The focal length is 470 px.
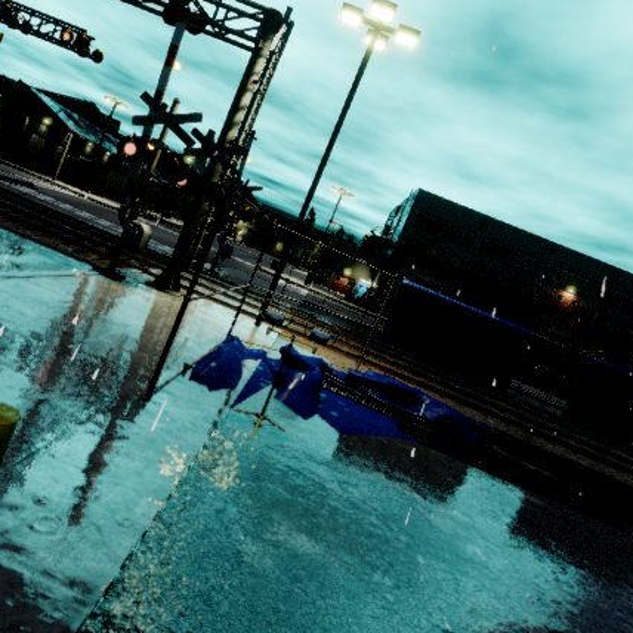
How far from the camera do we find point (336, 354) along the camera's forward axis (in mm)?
15956

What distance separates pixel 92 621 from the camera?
10.3 feet

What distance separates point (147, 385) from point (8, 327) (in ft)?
7.07

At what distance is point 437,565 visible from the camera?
5.73 m

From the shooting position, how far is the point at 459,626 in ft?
15.8

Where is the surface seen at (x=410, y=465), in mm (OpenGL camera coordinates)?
(1640, -2601, -8687)

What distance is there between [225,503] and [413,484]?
12.5 feet

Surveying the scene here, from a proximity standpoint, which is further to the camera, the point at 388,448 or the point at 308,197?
the point at 308,197

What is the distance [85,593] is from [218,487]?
7.23 feet

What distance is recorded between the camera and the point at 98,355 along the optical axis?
7.04m

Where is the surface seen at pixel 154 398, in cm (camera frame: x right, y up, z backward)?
(-221, -110, -643)

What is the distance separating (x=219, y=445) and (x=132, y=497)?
2.04 metres

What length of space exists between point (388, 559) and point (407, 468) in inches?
125

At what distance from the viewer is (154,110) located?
1225 cm

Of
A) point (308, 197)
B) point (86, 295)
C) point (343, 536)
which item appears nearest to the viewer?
point (343, 536)

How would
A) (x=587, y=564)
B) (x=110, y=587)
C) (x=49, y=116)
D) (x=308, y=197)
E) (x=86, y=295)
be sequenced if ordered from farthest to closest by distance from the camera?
1. (x=49, y=116)
2. (x=308, y=197)
3. (x=86, y=295)
4. (x=587, y=564)
5. (x=110, y=587)

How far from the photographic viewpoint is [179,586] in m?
3.75

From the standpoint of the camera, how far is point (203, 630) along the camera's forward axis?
3.47 m

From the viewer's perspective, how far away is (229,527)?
4720 mm

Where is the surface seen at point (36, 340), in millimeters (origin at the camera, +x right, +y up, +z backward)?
(-3985, -335, -6593)

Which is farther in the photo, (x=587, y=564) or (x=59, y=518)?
(x=587, y=564)

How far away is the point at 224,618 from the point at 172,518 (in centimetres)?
111

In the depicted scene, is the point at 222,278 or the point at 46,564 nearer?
the point at 46,564
